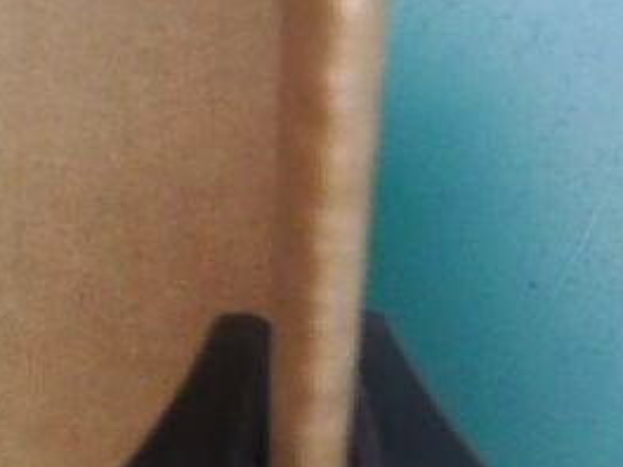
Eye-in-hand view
Input: If you stretched a string from the spot at pixel 515,239 straight to the spot at pixel 551,350, how long would it be? Report lengths in inches.
Output: Around 1.2 inches, point to point.
Input: Tell me the distance between the camera and the spot at pixel 234,456. Report lengths in inches.
Output: I'd estimate 3.6 inches.
Input: Need the farther of the spot at pixel 551,350 and the spot at pixel 258,362 from the camera.
Output: The spot at pixel 551,350.
